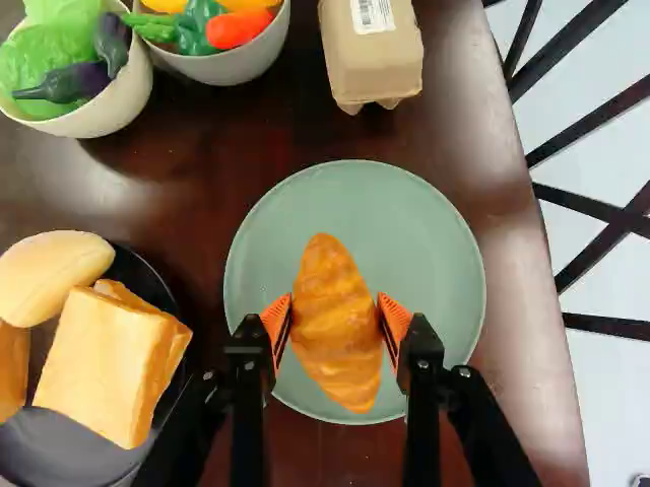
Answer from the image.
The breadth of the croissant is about 2.3 in.
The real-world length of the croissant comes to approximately 4.3 in.
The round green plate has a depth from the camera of 9.8 in.
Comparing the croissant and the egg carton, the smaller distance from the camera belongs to the croissant.
